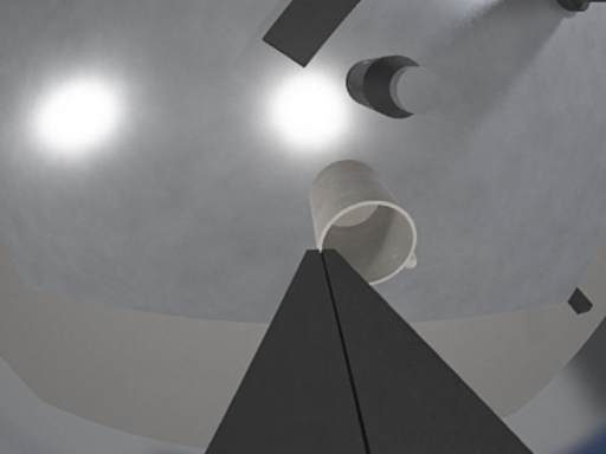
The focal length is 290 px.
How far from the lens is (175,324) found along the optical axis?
1.755 m

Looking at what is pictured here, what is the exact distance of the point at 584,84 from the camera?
233 mm

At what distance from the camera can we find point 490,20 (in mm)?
211

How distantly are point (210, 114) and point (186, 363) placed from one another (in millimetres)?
2272

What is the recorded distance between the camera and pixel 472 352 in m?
2.149

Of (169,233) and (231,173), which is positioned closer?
(231,173)

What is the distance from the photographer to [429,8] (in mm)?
212

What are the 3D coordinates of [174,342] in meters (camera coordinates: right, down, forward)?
(-0.942, 0.846, 1.855)

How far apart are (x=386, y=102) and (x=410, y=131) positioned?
4.79 inches

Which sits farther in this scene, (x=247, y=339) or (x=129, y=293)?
(x=247, y=339)

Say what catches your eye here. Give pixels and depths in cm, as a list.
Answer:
- mug (362, 228): 31.6 cm
- bottle (388, 86): 16.3 cm
- box (307, 27): 20.9 cm

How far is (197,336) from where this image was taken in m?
1.817

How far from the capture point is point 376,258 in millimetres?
266

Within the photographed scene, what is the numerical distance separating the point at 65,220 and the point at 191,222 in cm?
20.4

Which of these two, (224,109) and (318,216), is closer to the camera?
(318,216)

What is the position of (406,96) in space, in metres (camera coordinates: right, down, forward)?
(0.061, -0.077, 0.151)

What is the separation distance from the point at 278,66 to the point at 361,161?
129mm

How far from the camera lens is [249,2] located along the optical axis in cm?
20.9
